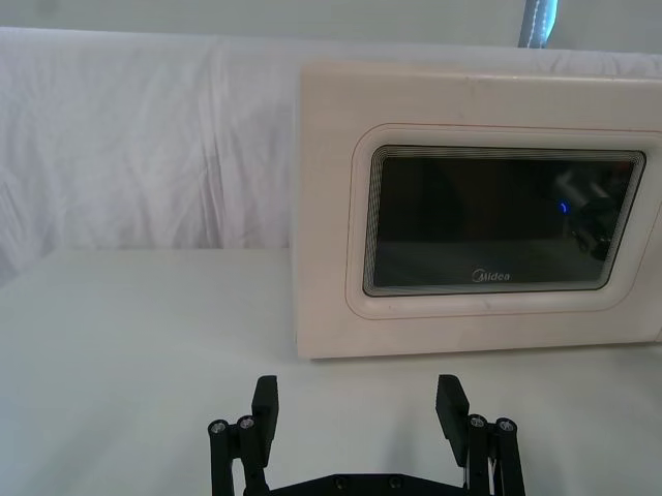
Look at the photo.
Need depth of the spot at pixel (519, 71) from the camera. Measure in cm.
29.3 centimeters
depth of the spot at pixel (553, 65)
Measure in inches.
25.1 inches
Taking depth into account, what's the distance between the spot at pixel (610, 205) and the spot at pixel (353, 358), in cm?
25.9 centimeters
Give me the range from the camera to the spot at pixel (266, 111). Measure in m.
0.617 meters
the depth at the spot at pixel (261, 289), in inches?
20.0 inches
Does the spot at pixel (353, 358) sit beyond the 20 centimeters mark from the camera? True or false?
true
